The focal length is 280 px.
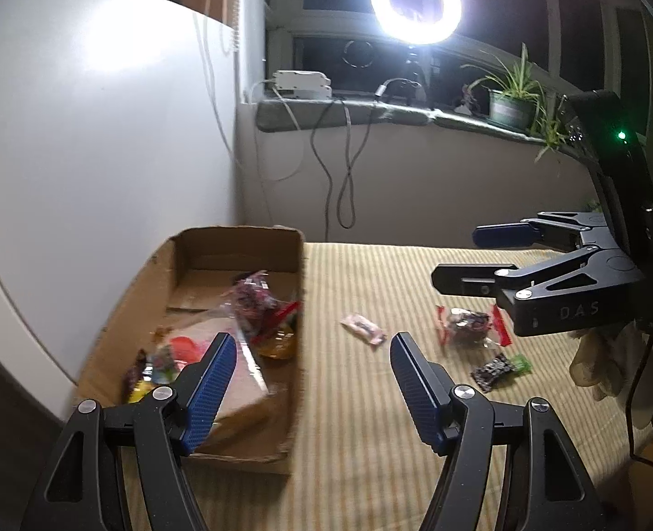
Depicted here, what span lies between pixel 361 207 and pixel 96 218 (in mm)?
613

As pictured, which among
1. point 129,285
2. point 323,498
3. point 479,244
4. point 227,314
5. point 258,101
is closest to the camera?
point 323,498

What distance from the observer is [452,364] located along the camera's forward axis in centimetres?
25.3

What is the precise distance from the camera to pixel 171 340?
0.628 ft

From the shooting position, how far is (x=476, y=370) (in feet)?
0.798

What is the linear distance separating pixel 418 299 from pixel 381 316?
0.059 metres

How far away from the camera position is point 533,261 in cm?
40.9

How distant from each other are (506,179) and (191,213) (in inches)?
31.55

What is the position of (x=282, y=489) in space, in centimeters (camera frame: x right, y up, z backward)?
(-3.0, -16.3, -15.3)

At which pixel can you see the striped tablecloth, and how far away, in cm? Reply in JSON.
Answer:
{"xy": [364, 417], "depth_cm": 20.8}

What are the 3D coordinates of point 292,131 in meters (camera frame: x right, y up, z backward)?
(-0.079, 0.316, -0.604)

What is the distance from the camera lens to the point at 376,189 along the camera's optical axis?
0.686m

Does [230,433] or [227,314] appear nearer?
[230,433]

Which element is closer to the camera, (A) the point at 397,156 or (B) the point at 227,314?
(B) the point at 227,314

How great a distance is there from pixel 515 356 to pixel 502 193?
61.2 centimetres

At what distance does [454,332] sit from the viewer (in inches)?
10.65

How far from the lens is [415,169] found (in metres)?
0.656

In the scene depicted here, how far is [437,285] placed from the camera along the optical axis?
0.521 feet
